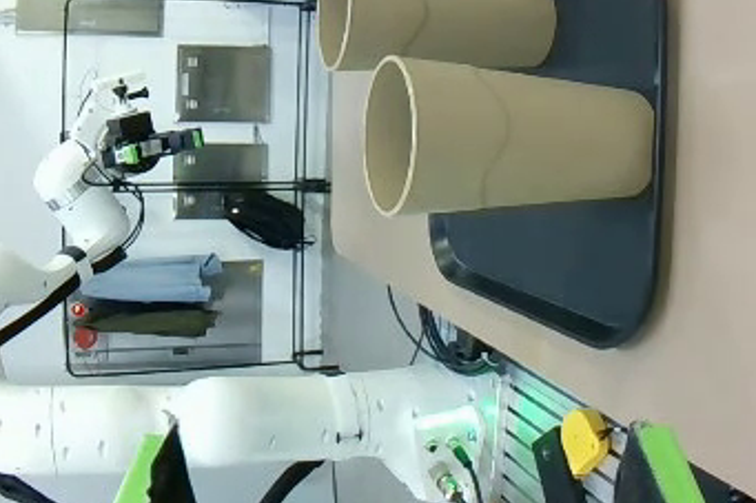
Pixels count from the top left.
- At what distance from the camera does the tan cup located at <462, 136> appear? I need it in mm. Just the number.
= 398
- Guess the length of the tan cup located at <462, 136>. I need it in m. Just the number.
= 0.168
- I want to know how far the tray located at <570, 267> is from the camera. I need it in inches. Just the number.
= 21.6
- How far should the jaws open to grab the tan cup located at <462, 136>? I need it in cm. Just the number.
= 7.1
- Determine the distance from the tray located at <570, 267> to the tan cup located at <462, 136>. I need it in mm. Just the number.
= 188
